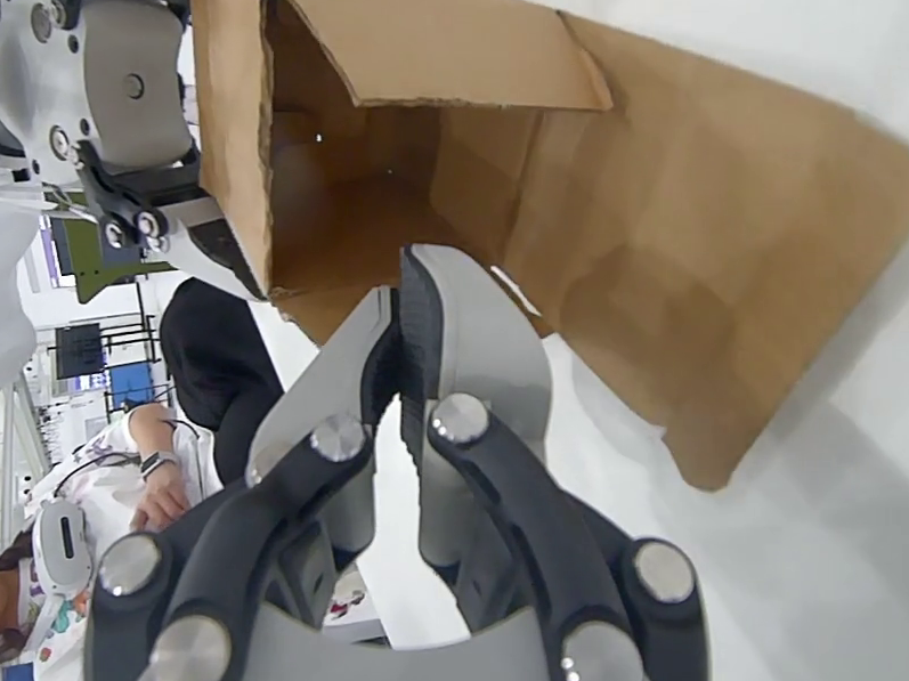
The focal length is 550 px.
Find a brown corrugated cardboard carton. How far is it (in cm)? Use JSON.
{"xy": [696, 217], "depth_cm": 12.4}
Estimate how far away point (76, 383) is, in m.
5.234
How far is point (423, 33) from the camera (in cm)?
12.1
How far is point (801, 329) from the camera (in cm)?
10.7
